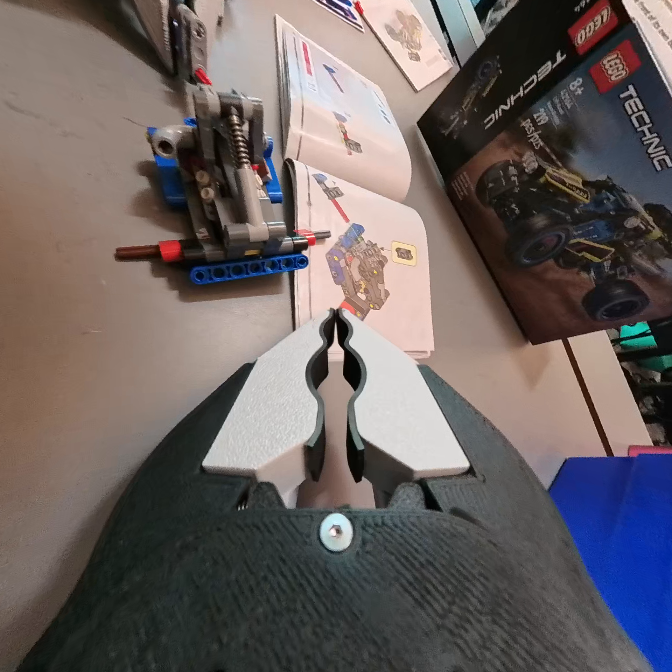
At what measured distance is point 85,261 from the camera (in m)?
0.114

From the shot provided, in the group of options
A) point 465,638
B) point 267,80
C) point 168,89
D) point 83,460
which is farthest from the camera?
point 267,80

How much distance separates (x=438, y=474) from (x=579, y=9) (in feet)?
1.001

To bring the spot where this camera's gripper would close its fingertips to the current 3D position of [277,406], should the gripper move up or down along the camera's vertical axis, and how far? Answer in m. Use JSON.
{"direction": "down", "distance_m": 0.034}

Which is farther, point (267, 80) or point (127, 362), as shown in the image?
point (267, 80)

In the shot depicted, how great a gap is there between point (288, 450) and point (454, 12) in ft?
2.310

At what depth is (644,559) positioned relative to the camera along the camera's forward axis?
0.512 ft

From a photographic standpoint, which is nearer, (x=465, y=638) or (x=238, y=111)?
(x=465, y=638)

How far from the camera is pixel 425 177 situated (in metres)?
0.273

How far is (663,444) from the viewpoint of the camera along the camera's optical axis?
2189mm

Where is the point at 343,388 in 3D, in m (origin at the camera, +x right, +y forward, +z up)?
(0.004, 0.163, -0.030)

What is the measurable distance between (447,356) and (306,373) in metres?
0.161

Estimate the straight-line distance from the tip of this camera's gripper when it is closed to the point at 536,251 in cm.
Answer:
21.4

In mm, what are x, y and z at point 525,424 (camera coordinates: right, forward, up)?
(169, 252, -79)

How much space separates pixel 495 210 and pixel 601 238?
8.3cm

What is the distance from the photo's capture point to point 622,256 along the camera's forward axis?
0.216m

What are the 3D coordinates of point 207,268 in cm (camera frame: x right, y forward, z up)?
(-5.5, 12.2, 2.9)

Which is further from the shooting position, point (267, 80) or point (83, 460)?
point (267, 80)

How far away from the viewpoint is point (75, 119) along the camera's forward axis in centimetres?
12.5

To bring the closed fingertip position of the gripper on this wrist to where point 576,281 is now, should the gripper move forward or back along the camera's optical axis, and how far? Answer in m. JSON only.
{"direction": "forward", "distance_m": 0.089}

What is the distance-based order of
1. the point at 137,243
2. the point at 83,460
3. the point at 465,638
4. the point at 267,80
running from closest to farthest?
the point at 465,638, the point at 83,460, the point at 137,243, the point at 267,80

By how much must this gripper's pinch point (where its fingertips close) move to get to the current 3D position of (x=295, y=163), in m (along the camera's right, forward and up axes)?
(-0.024, 0.015, 0.088)

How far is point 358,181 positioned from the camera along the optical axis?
8.21 inches

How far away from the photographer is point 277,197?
0.152 metres

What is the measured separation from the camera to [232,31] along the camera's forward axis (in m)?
0.189

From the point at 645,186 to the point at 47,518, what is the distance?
1.186ft

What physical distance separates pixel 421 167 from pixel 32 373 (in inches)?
12.36
